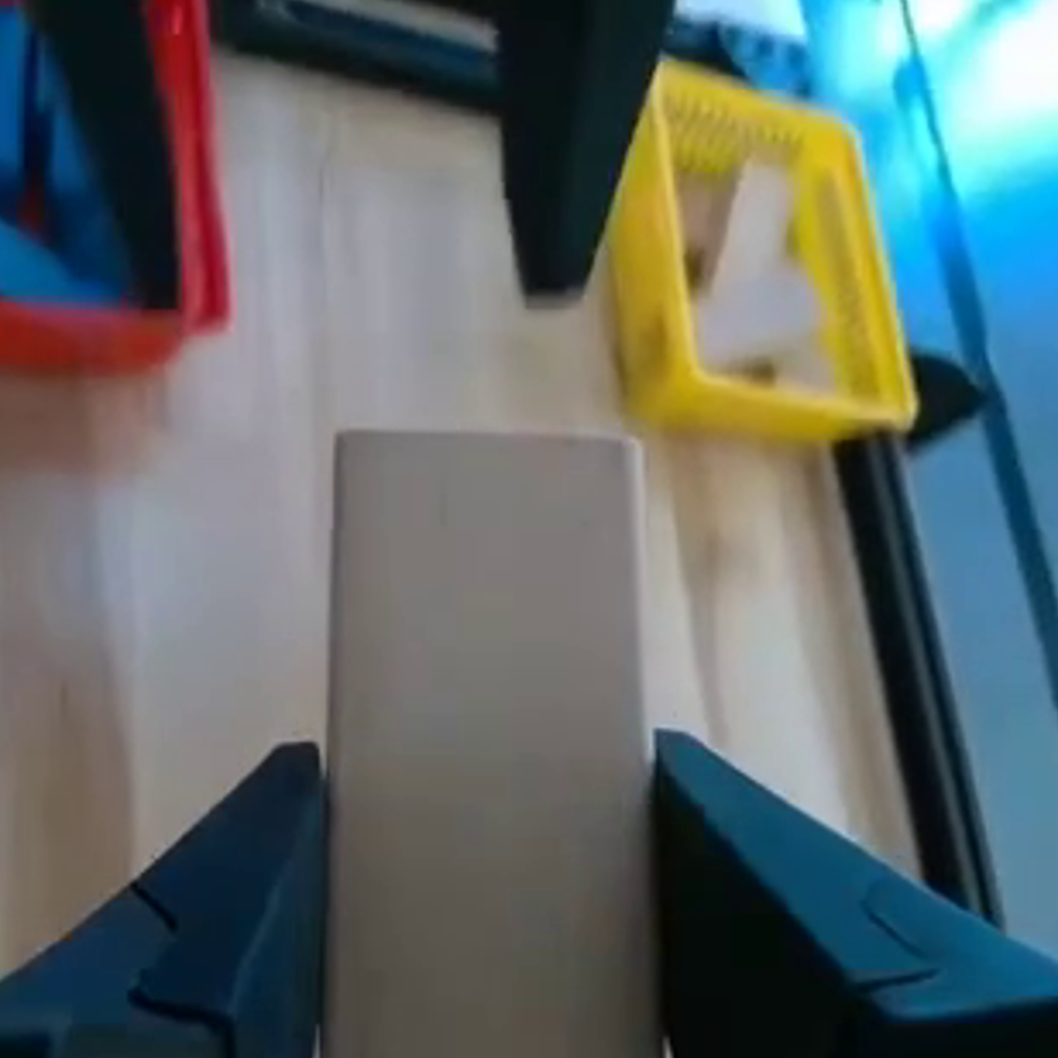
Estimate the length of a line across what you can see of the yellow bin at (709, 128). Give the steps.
Physical span ≈ 12.4 cm
Edge pixels: (611, 276), (878, 228)
Span in the image = sqrt((878 - 611)^2 + (276 - 228)^2) = 271 px
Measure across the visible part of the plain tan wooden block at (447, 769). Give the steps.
Physical span ≈ 2.8 cm
Edge pixels: (332, 767), (648, 775)
Span in the image = sqrt((648 - 332)^2 + (775 - 767)^2) = 316 px
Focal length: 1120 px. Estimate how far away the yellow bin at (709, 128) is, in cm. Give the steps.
Depth = focal length * physical span / span in the image = 1120 * 12.4 / 271 = 51.2 cm
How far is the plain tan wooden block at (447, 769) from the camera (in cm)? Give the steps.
Depth = focal length * physical span / span in the image = 1120 * 2.8 / 316 = 9.9 cm
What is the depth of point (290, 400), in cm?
41.1
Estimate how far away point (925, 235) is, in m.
2.058
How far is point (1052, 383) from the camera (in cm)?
205.2
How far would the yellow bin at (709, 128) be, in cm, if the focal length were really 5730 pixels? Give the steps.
Depth = focal length * physical span / span in the image = 5730 * 12.4 / 271 = 262.2 cm
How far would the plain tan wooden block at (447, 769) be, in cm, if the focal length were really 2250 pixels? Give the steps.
Depth = focal length * physical span / span in the image = 2250 * 2.8 / 316 = 19.9 cm
